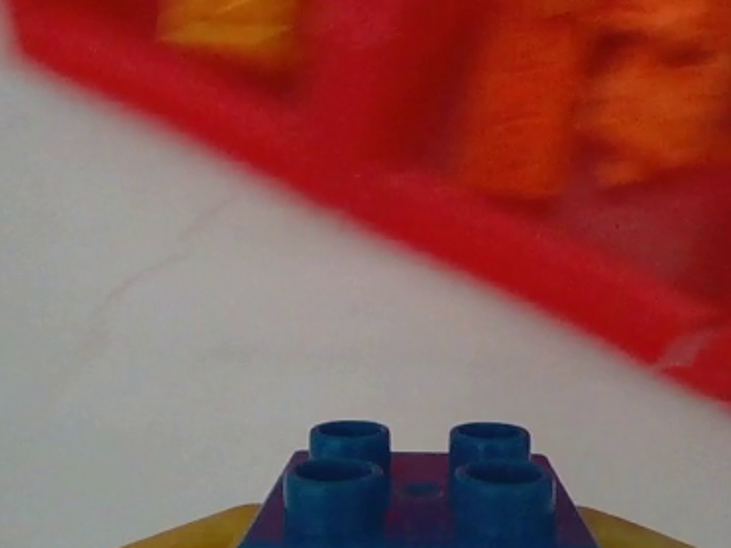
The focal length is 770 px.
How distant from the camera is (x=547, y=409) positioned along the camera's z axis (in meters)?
0.24

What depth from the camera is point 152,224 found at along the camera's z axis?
0.888 ft

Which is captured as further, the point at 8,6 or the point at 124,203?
the point at 124,203

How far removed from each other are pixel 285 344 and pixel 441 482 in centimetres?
17.2

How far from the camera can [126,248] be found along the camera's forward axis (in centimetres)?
27.2

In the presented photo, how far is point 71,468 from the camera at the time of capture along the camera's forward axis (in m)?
0.27

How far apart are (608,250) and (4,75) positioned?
22.4 centimetres

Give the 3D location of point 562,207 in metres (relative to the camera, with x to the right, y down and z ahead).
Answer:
(0.062, -0.021, 0.238)

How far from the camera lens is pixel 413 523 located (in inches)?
2.98

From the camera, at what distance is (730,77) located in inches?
8.53

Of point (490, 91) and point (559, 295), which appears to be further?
point (490, 91)

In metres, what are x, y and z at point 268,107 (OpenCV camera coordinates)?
(-0.027, -0.047, 0.219)

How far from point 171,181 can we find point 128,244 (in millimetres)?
26

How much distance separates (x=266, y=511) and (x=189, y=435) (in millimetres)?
187

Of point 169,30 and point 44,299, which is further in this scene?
point 44,299

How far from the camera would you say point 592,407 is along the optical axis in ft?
0.77

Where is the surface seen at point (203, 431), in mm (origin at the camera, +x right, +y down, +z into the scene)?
(-53, 52, 259)

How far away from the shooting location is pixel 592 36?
0.726ft

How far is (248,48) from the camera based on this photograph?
0.752 feet

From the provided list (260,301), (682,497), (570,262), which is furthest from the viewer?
(260,301)

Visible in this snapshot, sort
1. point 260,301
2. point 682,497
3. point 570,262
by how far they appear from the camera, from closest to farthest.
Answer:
point 570,262
point 682,497
point 260,301

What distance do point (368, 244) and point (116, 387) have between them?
0.325 feet

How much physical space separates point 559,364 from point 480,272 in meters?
0.05
